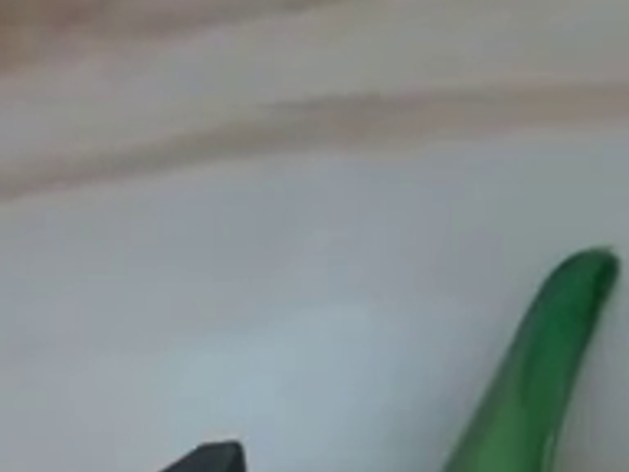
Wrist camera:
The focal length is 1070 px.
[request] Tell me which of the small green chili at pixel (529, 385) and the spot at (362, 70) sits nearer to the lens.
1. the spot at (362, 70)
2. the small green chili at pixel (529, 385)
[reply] 2.
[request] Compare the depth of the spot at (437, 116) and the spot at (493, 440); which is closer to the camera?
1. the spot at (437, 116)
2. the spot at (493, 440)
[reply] 2.
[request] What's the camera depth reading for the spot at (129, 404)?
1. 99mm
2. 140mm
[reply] 2.
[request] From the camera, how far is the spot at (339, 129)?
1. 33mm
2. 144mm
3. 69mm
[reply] 2.
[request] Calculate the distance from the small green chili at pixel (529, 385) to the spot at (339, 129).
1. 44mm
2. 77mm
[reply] 1.
